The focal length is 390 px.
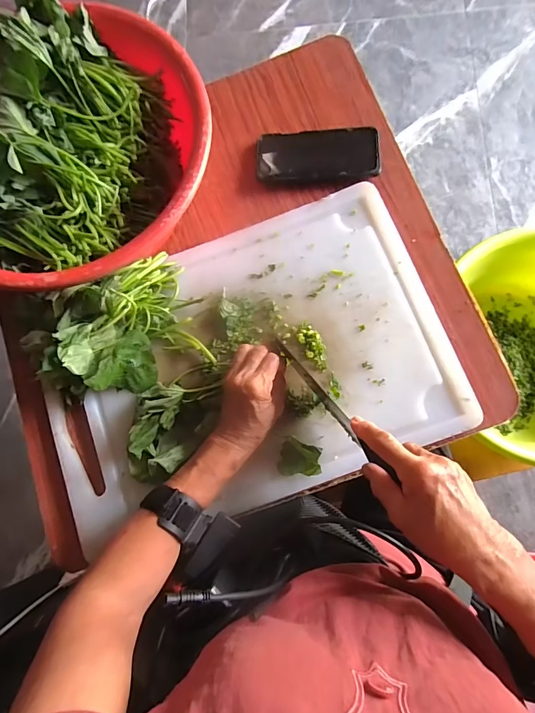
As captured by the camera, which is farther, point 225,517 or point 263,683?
point 225,517

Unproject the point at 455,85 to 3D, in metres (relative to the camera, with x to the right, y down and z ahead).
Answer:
(0.524, -0.747, 1.152)

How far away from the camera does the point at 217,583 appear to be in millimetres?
357

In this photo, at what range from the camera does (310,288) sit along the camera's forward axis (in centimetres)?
49.7

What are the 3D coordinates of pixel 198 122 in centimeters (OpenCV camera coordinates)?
(-7.7, -25.8, 45.3)

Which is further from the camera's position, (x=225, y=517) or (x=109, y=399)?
(x=109, y=399)

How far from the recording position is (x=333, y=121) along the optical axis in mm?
560

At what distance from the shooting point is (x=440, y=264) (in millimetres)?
507

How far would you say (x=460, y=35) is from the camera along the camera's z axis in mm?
1192

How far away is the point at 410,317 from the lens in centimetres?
48.2

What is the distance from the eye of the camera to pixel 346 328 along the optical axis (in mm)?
484

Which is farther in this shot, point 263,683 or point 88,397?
point 88,397

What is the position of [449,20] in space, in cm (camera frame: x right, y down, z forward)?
(52.0, -95.6, 120.3)

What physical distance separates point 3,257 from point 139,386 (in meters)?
0.206

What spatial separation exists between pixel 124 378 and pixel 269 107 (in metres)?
0.431

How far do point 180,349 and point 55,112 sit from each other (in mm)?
294

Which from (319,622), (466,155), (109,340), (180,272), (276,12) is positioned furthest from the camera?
(276,12)

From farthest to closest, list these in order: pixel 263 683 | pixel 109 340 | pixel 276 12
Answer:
pixel 276 12, pixel 109 340, pixel 263 683

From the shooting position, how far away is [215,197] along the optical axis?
557mm

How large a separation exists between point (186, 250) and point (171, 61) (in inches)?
8.02

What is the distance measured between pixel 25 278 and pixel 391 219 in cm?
43.2

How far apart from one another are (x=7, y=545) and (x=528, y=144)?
1.693 metres

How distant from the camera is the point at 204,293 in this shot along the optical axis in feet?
1.644
